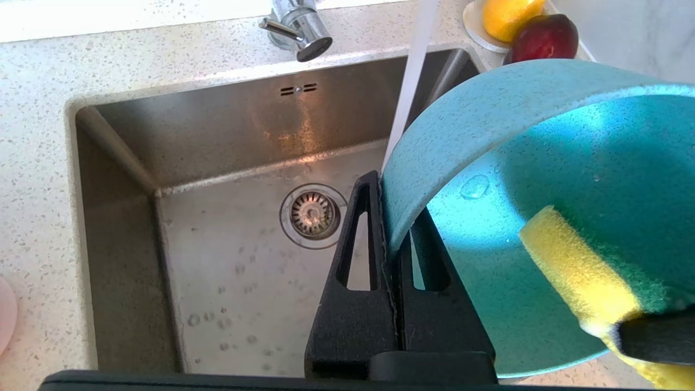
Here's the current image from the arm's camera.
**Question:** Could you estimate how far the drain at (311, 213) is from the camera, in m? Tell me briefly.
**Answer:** In camera coordinates, the drain at (311, 213) has a depth of 0.581 m.

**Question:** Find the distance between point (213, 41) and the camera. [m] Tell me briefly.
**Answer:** Point (213, 41) sits 0.411 m from the camera.

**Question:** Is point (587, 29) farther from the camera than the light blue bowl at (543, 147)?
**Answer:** yes

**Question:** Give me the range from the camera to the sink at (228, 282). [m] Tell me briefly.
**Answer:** The range from the camera to the sink at (228, 282) is 0.519 m.

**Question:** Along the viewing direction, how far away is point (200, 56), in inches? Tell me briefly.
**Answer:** Point (200, 56) has a depth from the camera of 15.8 in.

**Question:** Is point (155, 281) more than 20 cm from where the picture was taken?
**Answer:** yes

